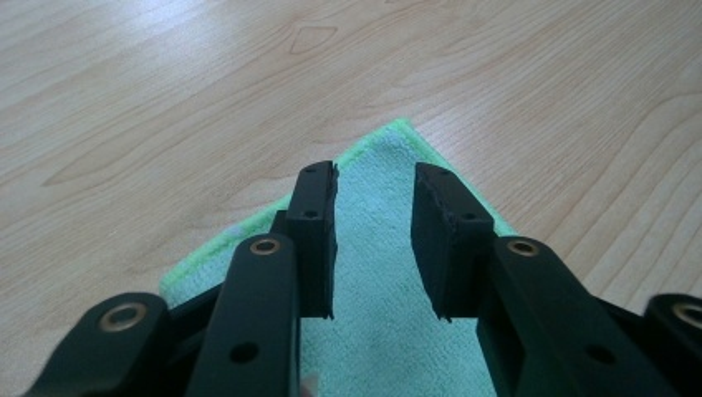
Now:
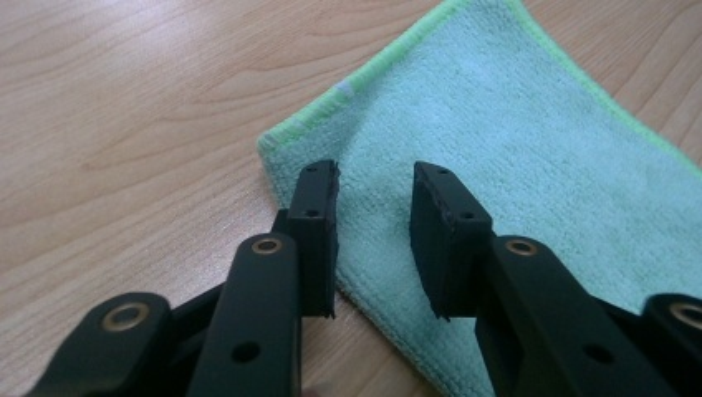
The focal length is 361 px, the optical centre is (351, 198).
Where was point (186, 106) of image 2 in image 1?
[210, 214]
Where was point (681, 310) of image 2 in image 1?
on the gripper
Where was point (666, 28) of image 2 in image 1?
[637, 127]
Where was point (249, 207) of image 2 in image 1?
hidden
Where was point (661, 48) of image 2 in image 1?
[631, 147]
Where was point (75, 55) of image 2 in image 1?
[121, 167]
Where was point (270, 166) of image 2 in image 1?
hidden
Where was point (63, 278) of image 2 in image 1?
hidden
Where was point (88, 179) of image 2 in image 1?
[132, 281]
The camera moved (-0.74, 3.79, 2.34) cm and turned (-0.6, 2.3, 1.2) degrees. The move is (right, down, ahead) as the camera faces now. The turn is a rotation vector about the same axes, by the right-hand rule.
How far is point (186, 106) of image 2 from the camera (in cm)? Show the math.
Same point in image 1: (210, 214)
Lens distortion: small
Corrected for the turn = (210, 214) rotated by (0.6, -2.3, -1.2) degrees = (193, 214)
Shift in y = 214 − 106 = 108 px
Pixels from centre = 214 − 198 = 16 px
Depth = (focal length × move down − pixels from centre × move ahead) / shift = (361 × 3.79 − 16 × 2.34) / 108 = (1368.19 − 37.44) / 108 = 1330.75 / 108 = 12.3 cm
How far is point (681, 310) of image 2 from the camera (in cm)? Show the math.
Same point in image 1: it moves with the camera, so can't triangulate
Depth by eye ≈ 5.9 cm
